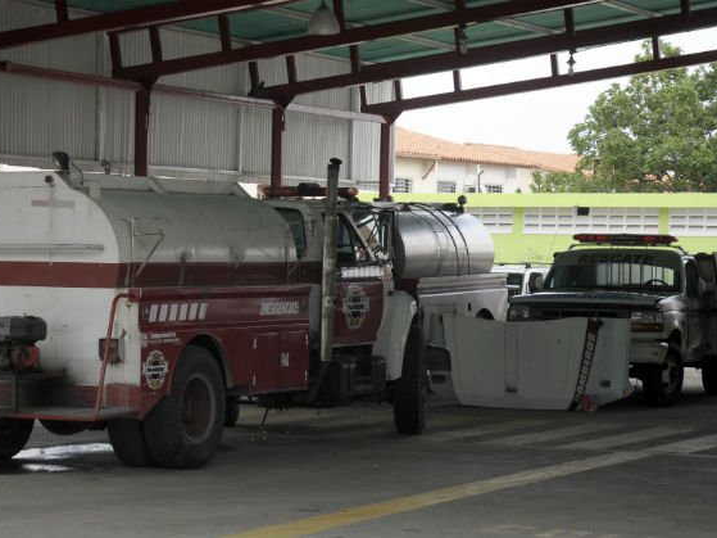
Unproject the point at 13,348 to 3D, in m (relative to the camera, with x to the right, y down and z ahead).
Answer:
(-2.84, 0.65, 12.89)

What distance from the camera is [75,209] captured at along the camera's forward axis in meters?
13.1

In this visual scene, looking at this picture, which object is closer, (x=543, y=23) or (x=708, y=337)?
(x=708, y=337)

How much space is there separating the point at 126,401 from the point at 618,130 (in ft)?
218

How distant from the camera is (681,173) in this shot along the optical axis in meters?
76.2

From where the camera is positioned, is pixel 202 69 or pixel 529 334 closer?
pixel 529 334

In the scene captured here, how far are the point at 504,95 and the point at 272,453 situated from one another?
52.5ft

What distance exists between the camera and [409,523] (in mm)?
10862

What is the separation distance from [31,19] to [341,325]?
11.0m

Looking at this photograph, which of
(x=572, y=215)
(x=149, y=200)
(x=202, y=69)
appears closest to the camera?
(x=149, y=200)

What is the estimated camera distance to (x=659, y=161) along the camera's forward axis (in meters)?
75.8

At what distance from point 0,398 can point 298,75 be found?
19.1 m

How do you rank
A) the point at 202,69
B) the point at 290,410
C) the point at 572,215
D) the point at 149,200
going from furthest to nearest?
1. the point at 572,215
2. the point at 202,69
3. the point at 290,410
4. the point at 149,200

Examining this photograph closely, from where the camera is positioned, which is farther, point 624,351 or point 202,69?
point 202,69

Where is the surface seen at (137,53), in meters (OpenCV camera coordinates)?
(-3.85, -3.76, 27.38)

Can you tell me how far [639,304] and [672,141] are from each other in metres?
55.0

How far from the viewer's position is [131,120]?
89.3 ft

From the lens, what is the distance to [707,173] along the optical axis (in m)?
75.3

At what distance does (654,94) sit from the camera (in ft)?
248

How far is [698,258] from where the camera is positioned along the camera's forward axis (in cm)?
2321

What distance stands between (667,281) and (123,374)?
37.7 feet

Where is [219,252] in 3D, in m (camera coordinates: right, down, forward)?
(-1.25, -0.15, 14.17)

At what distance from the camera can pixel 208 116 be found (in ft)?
96.1
